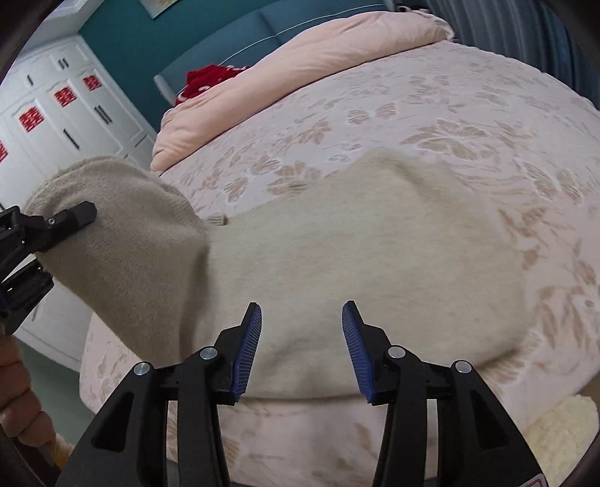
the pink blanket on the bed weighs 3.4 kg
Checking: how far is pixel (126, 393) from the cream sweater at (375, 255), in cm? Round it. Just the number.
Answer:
20
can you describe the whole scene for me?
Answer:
this is a bedroom, seen from just behind a black gripper with blue pads that's pointed at a bed. a soft beige piece of fabric is spread on the floral bedding, with its left part lifted up by another black gripper. behind it are a rolled pink blanket, a blue headboard against a teal wall, and white cabinets with red decorations.
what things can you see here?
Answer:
there's a beige piece of fabric on a bed with a floral cover, a rolled pink blanket, something red, a blue headboard, white cabinets with red decorations, curtains, part of a hand and some black gripper parts.
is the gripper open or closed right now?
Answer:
it's open
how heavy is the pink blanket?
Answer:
the pink blanket weighs 3.4 kg.
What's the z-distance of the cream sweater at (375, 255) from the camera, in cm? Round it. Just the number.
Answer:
20
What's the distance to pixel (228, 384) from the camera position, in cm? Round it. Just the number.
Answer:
7
